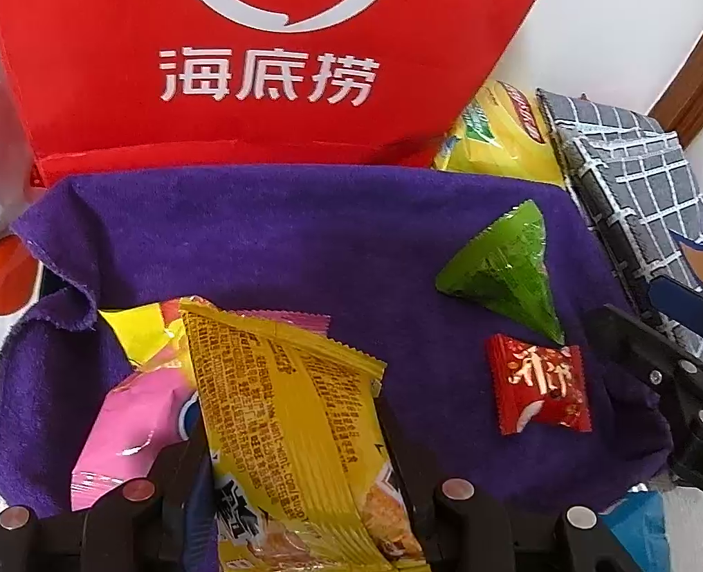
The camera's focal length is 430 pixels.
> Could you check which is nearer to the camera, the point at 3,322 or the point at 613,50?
the point at 3,322
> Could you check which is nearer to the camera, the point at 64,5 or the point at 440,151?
the point at 64,5
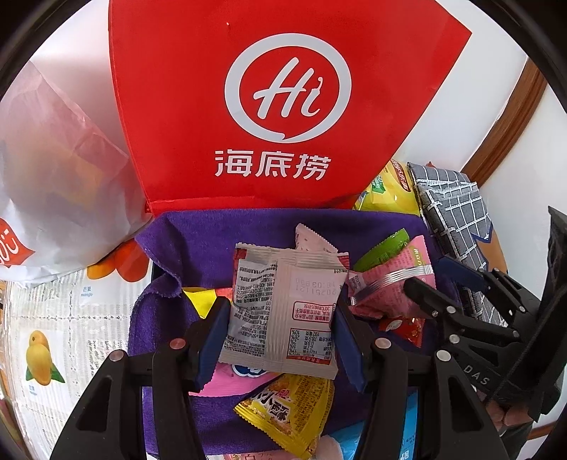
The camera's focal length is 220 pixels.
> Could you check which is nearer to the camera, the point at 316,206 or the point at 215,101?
the point at 215,101
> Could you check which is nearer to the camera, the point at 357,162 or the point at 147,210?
the point at 357,162
